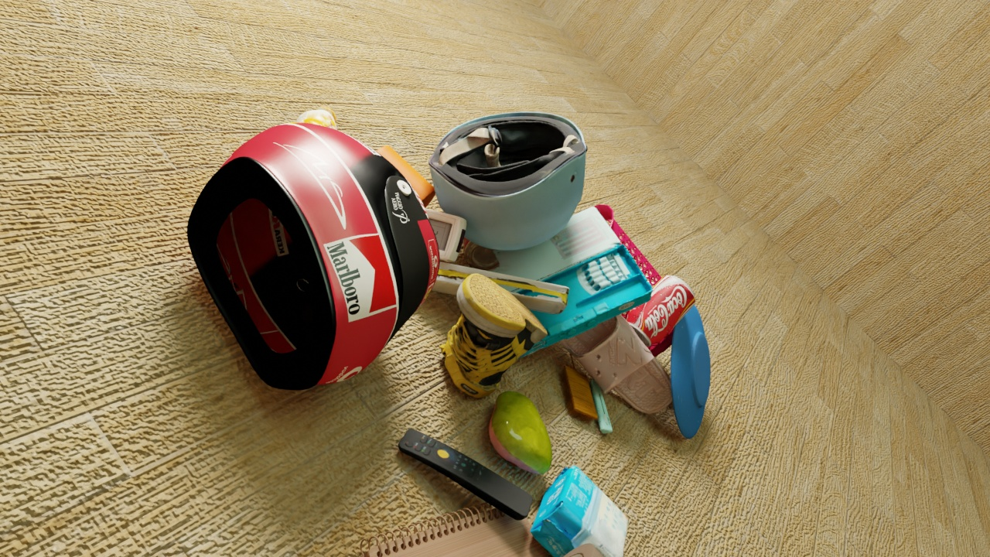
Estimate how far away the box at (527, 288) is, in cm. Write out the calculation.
Edges: (438, 276), (567, 301)
Physical size parallel to the image plane ~ 17.6 cm
Size in pixels = sqrt((567 - 438)**2 + (301 - 276)**2) = 131 px
Focal length ~ 710 px
Distance = focal length * physical size / size in pixels = 710 * 17.6 / 131 = 95.4 cm
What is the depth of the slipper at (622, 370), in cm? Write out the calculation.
Edges: (591, 328), (663, 411)
Physical size parallel to the image plane ~ 16.3 cm
Size in pixels = sqrt((663 - 591)**2 + (411 - 328)**2) = 110 px
Distance = focal length * physical size / size in pixels = 710 * 16.3 / 110 = 105.2 cm
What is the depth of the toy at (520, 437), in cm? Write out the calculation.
Edges: (502, 392), (541, 474)
Physical size parallel to the image plane ~ 10.8 cm
Size in pixels = sqrt((541 - 502)**2 + (474 - 392)**2) = 91 px
Distance = focal length * physical size / size in pixels = 710 * 10.8 / 91 = 84.3 cm
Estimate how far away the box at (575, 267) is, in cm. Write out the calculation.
Edges: (527, 353), (650, 294)
Physical size parallel to the image plane ~ 19.7 cm
Size in pixels = sqrt((650 - 527)**2 + (353 - 294)**2) = 136 px
Distance = focal length * physical size / size in pixels = 710 * 19.7 / 136 = 102.8 cm
